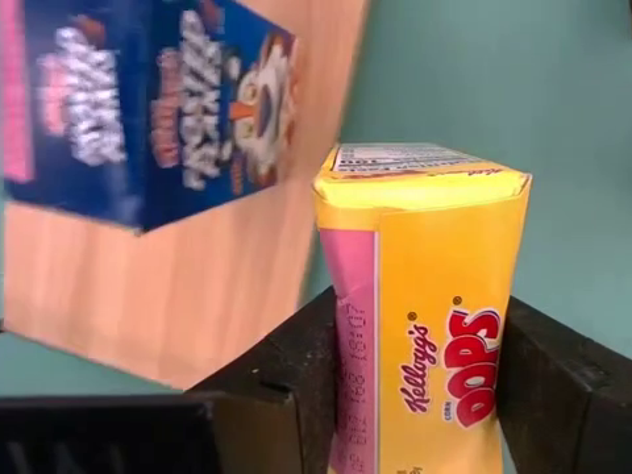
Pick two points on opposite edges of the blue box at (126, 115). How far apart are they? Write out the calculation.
Physical size: about 11.2 cm
Opposite edges: (1, 115), (291, 115)
Size in pixels = 291 - 1 = 290 px
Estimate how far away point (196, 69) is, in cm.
13.0
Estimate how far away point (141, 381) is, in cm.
34.5
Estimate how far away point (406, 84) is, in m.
0.261
